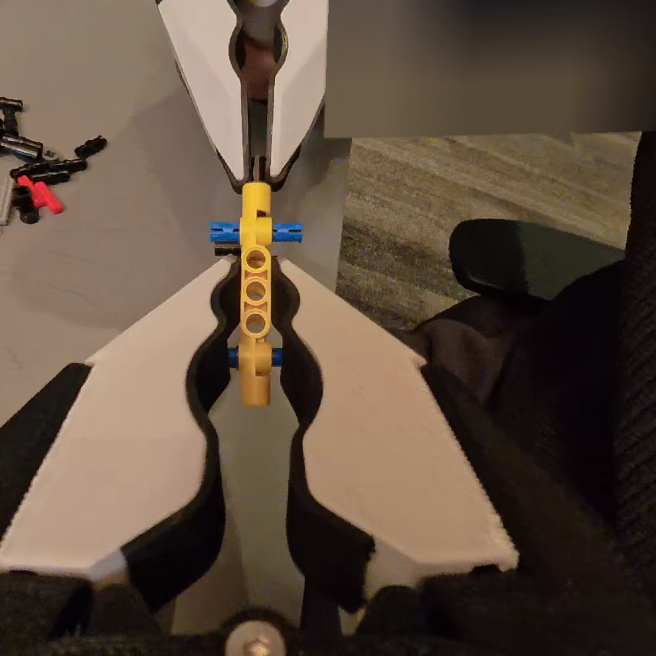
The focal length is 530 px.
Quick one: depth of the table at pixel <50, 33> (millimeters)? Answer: 268 mm
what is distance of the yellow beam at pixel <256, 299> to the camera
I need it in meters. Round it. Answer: 0.13 m
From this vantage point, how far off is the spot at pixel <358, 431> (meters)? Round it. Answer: 0.08 m
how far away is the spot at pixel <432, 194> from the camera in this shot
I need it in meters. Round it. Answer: 1.63 m
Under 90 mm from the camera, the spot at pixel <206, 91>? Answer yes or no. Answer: No
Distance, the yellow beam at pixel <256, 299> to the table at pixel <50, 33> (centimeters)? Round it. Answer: 24 cm
